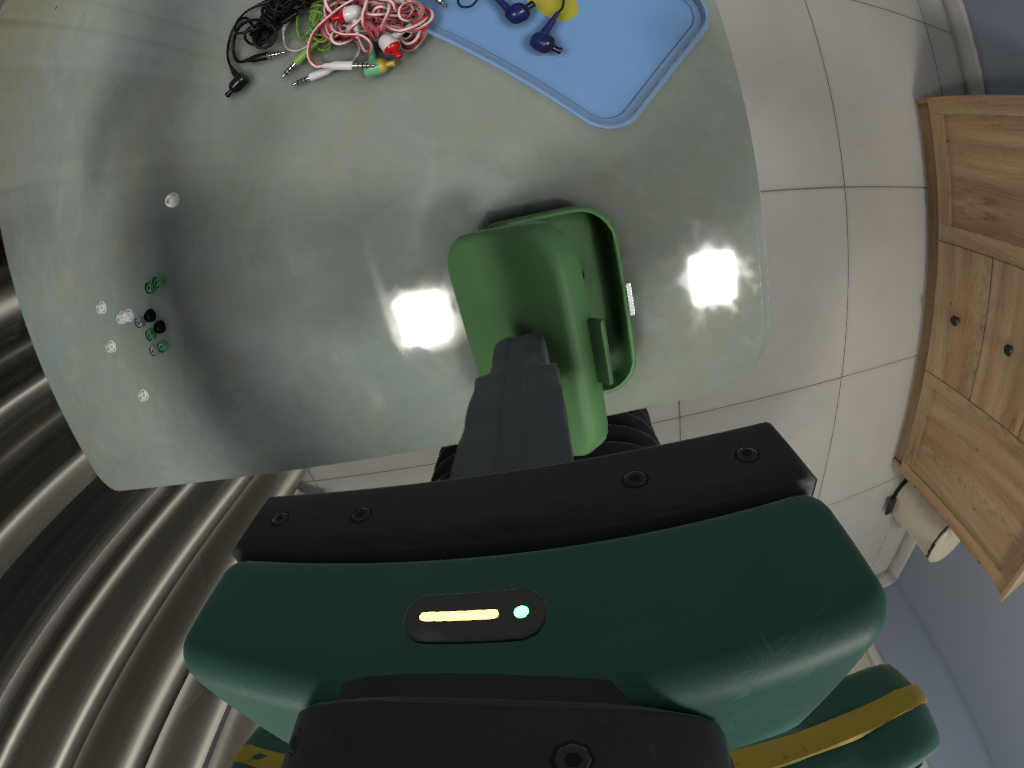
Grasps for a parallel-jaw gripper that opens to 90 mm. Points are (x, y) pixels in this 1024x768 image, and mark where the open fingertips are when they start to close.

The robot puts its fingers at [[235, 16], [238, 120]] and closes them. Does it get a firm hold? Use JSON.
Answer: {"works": true}

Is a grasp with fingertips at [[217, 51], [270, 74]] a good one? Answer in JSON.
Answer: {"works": false, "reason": "slips"}

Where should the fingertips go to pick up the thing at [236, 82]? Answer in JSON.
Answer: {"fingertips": [[231, 116], [246, 16]]}

